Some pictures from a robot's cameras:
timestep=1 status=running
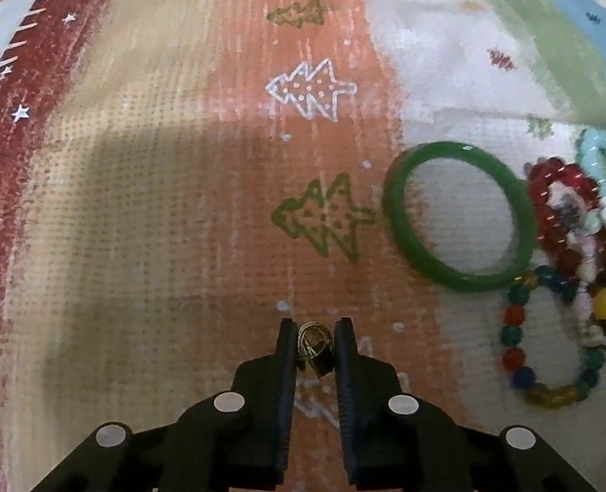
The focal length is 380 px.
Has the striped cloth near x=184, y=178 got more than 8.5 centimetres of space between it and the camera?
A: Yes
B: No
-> A: Yes
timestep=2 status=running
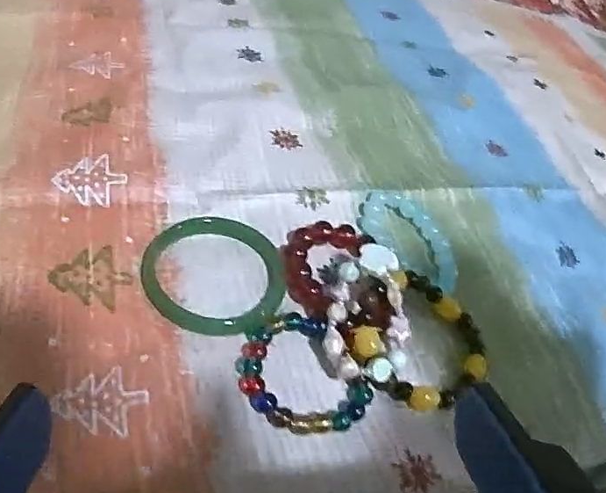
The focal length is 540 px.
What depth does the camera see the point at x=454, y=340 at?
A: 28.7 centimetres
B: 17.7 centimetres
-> A: 28.7 centimetres
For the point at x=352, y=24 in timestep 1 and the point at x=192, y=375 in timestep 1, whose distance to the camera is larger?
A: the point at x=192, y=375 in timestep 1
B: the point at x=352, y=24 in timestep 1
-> B: the point at x=352, y=24 in timestep 1
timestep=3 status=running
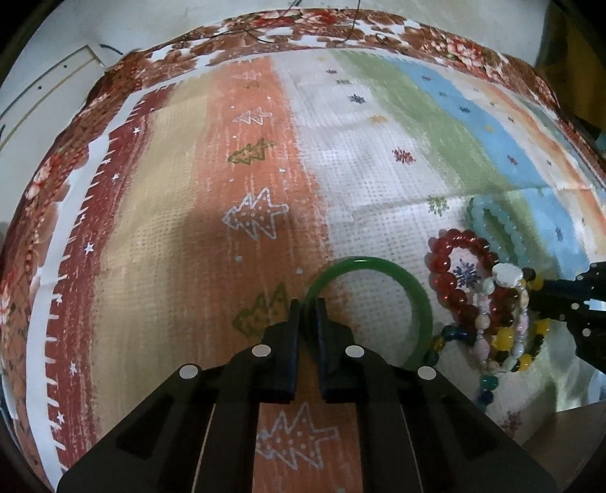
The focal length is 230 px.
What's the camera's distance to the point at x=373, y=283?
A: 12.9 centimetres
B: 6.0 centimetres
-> A: 12.9 centimetres
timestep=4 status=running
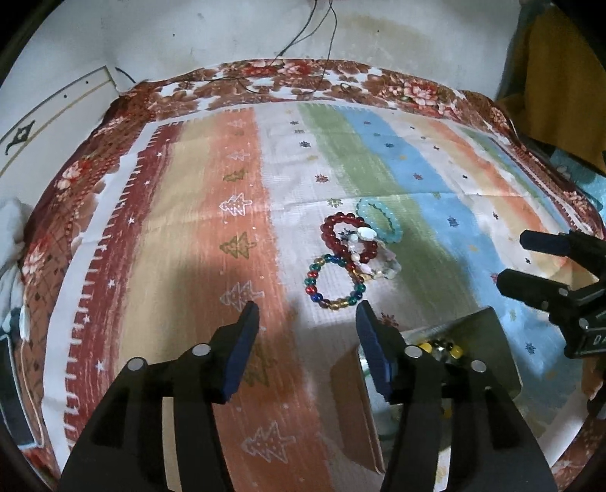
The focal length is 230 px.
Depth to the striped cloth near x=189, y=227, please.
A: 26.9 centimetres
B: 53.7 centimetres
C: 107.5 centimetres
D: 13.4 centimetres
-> A: 26.9 centimetres
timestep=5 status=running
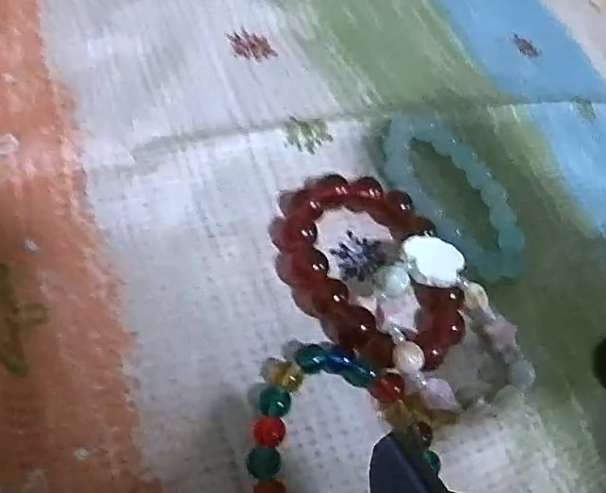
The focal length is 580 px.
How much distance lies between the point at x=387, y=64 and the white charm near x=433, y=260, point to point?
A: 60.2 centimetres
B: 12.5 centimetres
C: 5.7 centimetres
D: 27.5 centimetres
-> B: 12.5 centimetres
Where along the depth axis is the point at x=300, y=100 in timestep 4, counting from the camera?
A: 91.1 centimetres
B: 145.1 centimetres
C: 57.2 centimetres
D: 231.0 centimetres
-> C: 57.2 centimetres
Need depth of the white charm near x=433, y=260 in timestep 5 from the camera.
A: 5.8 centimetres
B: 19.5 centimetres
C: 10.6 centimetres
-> B: 19.5 centimetres
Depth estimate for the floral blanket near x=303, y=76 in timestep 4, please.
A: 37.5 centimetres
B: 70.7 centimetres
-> B: 70.7 centimetres
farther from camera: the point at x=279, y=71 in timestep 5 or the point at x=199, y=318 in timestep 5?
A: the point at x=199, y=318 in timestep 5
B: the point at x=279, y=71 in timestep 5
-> B: the point at x=279, y=71 in timestep 5
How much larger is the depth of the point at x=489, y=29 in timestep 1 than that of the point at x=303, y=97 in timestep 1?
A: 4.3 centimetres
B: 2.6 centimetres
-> A: 4.3 centimetres
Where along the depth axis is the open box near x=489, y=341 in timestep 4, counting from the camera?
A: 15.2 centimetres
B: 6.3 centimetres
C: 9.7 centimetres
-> A: 15.2 centimetres
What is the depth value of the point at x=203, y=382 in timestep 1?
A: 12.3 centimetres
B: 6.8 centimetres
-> A: 12.3 centimetres
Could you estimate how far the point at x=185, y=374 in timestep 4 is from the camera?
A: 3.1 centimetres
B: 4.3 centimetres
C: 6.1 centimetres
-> C: 6.1 centimetres
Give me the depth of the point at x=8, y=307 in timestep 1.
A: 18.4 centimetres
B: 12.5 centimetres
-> B: 12.5 centimetres
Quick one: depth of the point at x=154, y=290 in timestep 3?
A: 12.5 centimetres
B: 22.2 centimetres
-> A: 12.5 centimetres
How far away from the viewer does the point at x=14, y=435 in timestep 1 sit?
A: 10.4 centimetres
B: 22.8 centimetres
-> A: 10.4 centimetres
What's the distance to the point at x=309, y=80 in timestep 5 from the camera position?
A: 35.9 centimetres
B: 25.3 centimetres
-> B: 25.3 centimetres
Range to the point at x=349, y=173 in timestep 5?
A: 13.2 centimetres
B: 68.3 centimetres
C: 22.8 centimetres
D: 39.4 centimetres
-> C: 22.8 centimetres
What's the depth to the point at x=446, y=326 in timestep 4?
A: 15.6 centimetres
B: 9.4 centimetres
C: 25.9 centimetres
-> A: 15.6 centimetres
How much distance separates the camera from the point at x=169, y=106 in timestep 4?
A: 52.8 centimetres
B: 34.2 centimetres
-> A: 52.8 centimetres
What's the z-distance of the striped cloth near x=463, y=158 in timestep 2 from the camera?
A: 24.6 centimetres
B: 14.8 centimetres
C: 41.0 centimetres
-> C: 41.0 centimetres
